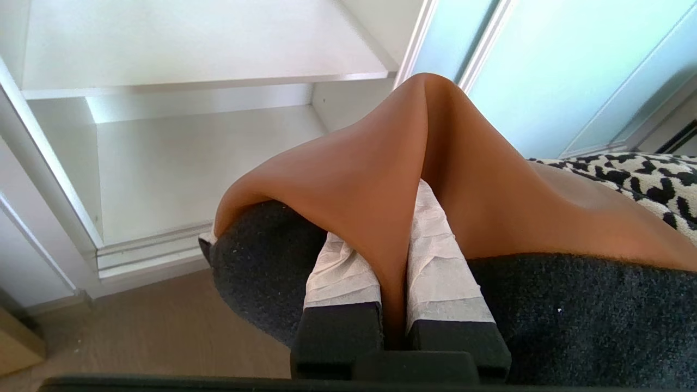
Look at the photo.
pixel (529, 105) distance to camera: 100.3 centimetres
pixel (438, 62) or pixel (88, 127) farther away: pixel (88, 127)
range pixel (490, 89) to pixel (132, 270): 94.7 centimetres
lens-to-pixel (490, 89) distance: 85.5 centimetres
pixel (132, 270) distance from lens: 80.8 centimetres
